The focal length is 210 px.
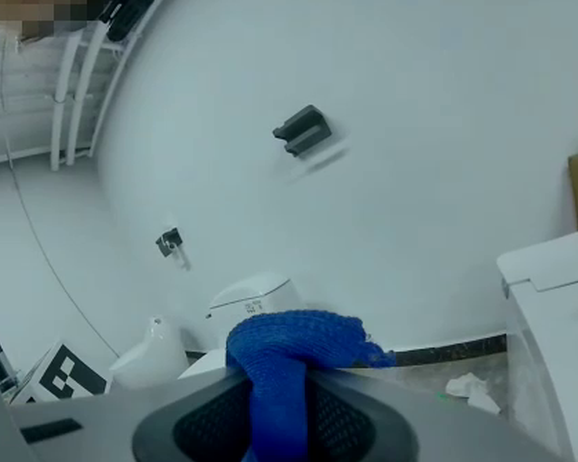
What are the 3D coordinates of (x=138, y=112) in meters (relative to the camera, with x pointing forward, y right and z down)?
(1.264, -1.093, -0.923)

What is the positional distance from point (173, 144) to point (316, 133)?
931 millimetres

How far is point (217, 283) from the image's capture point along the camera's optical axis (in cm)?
120.0

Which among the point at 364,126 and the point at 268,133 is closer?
the point at 364,126

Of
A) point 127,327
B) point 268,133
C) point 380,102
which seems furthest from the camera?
point 127,327

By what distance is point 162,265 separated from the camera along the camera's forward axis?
1511mm

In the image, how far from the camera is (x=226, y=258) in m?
1.104

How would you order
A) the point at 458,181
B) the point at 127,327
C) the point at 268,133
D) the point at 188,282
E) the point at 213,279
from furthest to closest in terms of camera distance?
the point at 127,327 > the point at 188,282 > the point at 213,279 > the point at 268,133 > the point at 458,181

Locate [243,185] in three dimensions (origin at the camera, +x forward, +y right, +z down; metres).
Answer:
(0.947, -0.207, -0.212)

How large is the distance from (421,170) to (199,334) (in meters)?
1.794

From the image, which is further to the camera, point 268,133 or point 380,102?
point 268,133

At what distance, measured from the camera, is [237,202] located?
3.221 ft

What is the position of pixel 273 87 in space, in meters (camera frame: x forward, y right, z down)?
(0.770, -0.056, -0.579)

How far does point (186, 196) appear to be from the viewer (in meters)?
1.163

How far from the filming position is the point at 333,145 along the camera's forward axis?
0.722m

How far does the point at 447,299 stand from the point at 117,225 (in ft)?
8.928

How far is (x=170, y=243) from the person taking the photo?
4.127ft

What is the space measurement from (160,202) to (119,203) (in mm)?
882

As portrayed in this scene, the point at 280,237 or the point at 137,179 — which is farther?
the point at 137,179

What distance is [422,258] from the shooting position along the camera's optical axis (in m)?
0.648

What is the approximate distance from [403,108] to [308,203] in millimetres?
466

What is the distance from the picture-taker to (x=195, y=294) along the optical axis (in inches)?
53.47

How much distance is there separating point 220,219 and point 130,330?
1.613 metres
